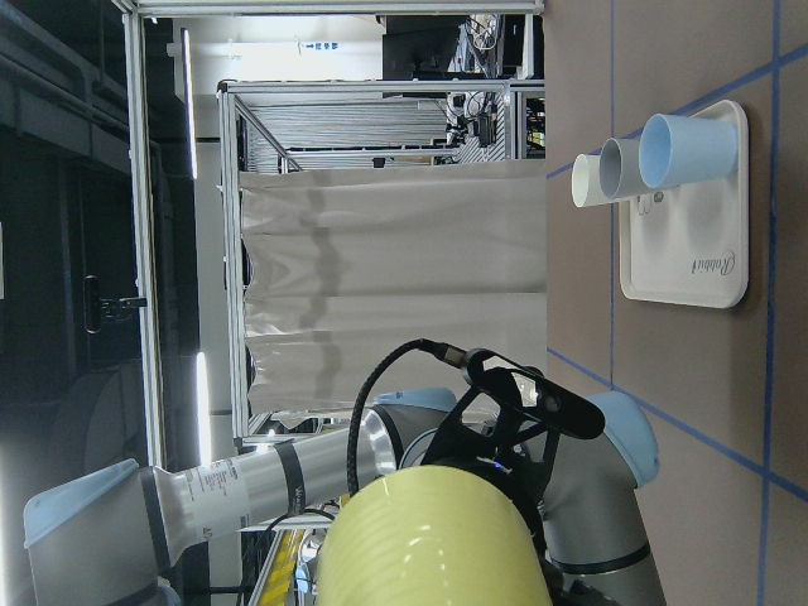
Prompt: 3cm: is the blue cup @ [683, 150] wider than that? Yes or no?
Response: Yes.

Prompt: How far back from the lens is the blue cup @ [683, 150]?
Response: 58.2cm.

